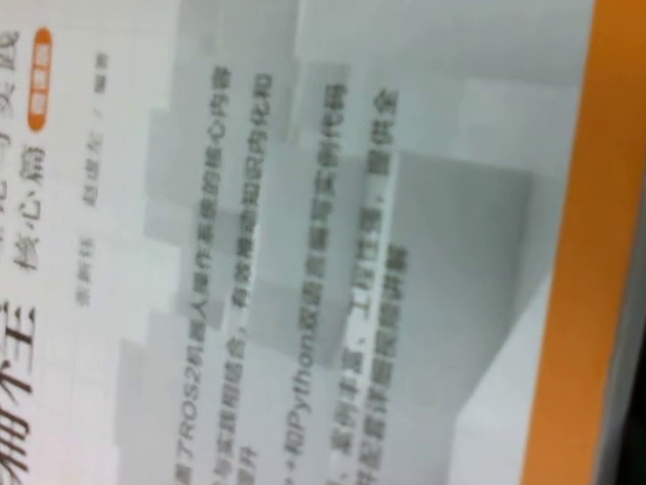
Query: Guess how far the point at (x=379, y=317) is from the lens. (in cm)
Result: 11.6
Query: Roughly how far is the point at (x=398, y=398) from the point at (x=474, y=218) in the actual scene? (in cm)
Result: 2.8
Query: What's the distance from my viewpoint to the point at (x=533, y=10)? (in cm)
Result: 10.1
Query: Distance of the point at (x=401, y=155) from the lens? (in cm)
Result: 11.1
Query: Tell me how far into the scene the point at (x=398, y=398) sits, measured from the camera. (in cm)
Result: 11.6
